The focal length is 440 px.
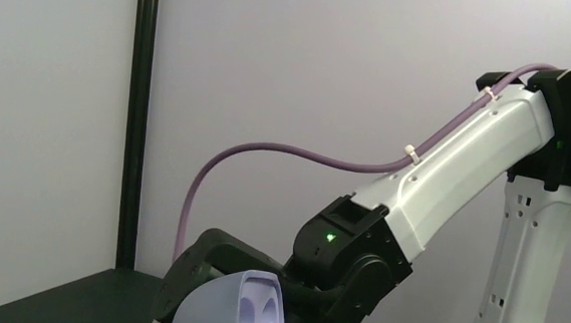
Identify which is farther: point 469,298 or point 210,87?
point 210,87

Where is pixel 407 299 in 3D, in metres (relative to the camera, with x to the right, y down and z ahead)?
(0.225, 0.253, 0.767)

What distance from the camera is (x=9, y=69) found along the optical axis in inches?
28.92

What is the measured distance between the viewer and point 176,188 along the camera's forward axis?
96.3 centimetres

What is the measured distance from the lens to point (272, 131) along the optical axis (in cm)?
87.2

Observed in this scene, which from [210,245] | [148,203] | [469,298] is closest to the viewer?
[210,245]

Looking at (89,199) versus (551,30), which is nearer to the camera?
(551,30)

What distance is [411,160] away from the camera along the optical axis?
0.343m

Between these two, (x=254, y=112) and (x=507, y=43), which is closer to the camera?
(x=507, y=43)

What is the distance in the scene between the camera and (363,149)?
0.799 meters

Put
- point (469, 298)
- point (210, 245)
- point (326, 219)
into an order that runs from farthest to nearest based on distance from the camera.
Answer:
point (469, 298), point (326, 219), point (210, 245)

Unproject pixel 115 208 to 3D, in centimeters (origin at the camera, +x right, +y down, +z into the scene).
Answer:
(-36.2, 10.3, 98.0)

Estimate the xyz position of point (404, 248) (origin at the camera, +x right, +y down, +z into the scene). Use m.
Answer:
(0.088, 0.064, 0.311)

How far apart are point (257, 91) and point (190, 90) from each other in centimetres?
15.5

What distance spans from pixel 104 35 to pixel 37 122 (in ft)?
0.710

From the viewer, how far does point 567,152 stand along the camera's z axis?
35.6 cm

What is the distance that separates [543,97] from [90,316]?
0.727m

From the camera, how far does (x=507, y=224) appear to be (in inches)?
16.22

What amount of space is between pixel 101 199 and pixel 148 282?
19.7 cm

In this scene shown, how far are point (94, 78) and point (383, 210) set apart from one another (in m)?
0.746

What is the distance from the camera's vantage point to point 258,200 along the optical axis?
0.886m

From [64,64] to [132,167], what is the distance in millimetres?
248

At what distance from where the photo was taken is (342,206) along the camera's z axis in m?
0.338
